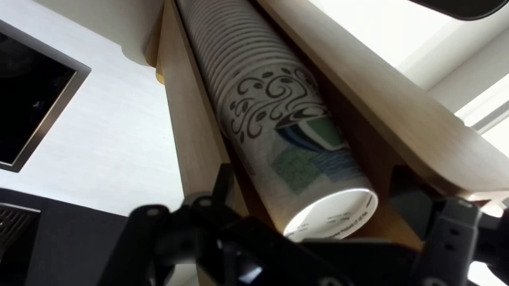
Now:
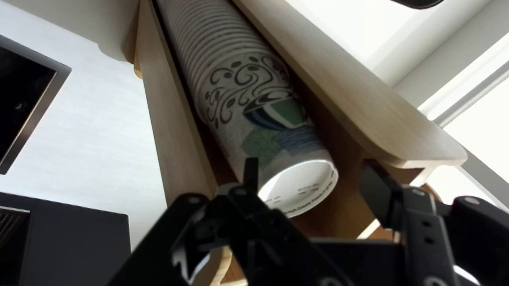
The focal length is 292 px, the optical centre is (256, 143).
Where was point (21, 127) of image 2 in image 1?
[37, 126]
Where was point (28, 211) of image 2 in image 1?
[39, 211]
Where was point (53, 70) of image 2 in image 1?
[73, 70]
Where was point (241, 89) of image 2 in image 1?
[273, 102]
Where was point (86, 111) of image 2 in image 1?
[102, 112]
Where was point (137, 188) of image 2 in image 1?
[148, 193]
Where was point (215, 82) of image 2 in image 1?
[243, 92]
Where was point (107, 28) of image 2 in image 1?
[129, 29]
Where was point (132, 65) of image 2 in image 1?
[154, 69]
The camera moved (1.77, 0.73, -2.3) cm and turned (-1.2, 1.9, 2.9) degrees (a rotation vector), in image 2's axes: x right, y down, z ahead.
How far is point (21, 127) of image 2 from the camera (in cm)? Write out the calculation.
In image 1: (37, 126)
Lens distortion: small
Without the rotation = (37, 126) rotated by (1.2, -1.9, -2.9) degrees = (20, 131)
Parallax in y = 131 − 127 = 4 px, too small to triangulate
Depth ≈ 53.7 cm
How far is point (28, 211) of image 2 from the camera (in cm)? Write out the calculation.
In image 1: (39, 211)
Lens distortion: small
Without the rotation = (39, 211) rotated by (1.2, -1.9, -2.9) degrees = (28, 218)
Parallax in y = 218 − 211 = 7 px, too small to triangulate
Depth ≈ 62.9 cm
